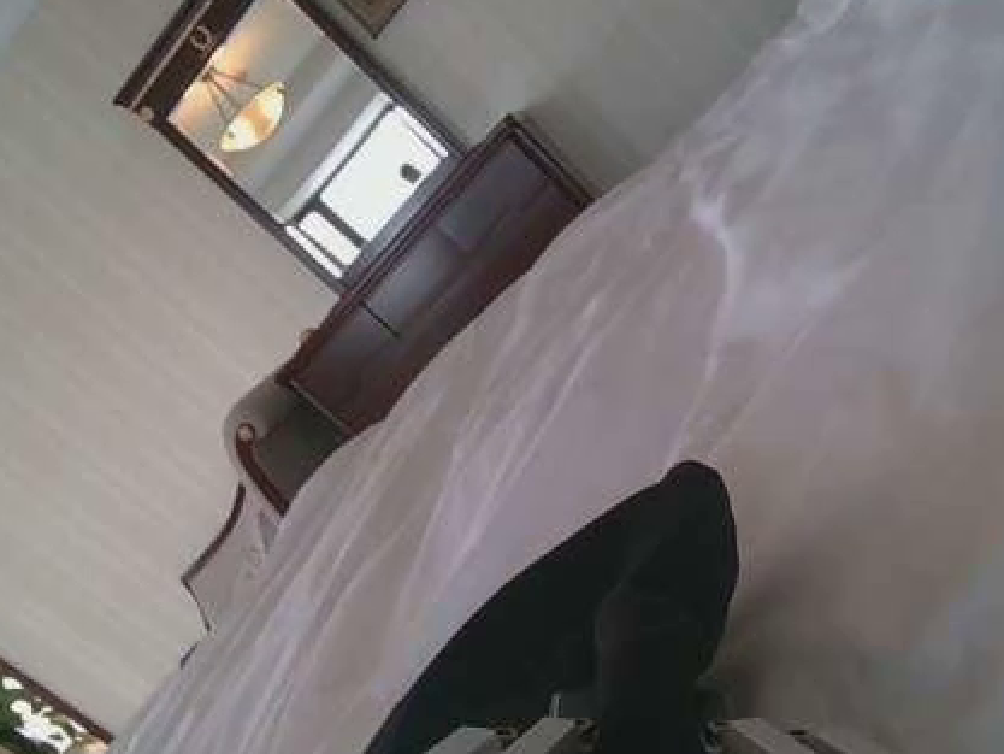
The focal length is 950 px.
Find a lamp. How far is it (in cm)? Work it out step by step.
Location: (251, 107)
Endpoints: (218, 110), (286, 93)
Size in the image = sqrt((286 - 218)^2 + (110 - 93)^2) = 70 px
Actual size: about 24.2 cm
Depth = focal length * actual size / size in the image = 950 * 24.2 / 70 = 328.4 cm
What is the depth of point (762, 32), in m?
3.127
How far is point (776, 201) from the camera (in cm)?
54.2
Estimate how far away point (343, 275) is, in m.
3.405
